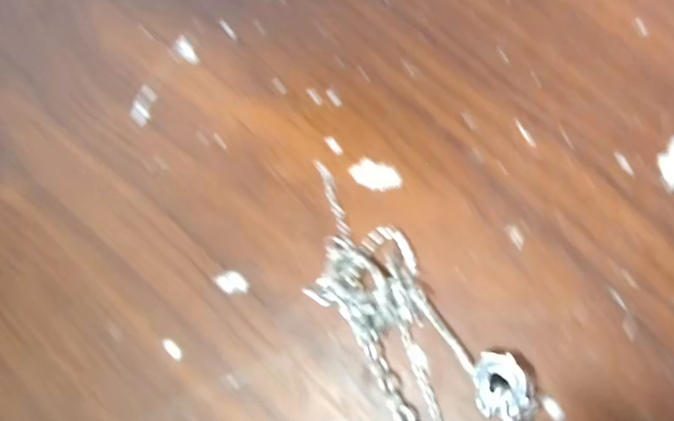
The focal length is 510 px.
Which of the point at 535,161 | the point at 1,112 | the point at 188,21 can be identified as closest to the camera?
the point at 535,161

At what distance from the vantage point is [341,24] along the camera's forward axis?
175 mm

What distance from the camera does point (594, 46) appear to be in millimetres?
135

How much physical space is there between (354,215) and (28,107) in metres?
0.14

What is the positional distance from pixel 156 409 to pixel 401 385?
7.3 cm

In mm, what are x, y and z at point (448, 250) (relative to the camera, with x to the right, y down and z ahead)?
(31, 10, 140)

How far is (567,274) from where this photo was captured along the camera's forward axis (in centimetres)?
12.4

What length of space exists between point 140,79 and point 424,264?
123 millimetres

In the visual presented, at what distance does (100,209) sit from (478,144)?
126mm

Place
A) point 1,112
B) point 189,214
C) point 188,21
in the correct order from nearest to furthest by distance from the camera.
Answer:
point 189,214 < point 188,21 < point 1,112

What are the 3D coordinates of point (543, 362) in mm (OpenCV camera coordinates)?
(52, 36, 122)

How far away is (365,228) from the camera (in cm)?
15.3

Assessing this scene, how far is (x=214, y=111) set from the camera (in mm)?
189

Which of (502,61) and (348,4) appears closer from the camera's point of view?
(502,61)

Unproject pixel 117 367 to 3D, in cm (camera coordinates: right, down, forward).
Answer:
(-6.0, 4.3, 17.9)

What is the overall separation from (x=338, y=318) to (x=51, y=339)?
0.309ft

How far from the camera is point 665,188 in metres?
0.12

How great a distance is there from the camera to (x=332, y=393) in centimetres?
14.6

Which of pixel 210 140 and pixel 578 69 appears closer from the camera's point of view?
pixel 578 69

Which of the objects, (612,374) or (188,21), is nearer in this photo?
(612,374)

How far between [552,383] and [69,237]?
0.525 feet

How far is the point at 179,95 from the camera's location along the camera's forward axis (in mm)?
197

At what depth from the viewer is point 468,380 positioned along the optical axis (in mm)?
129
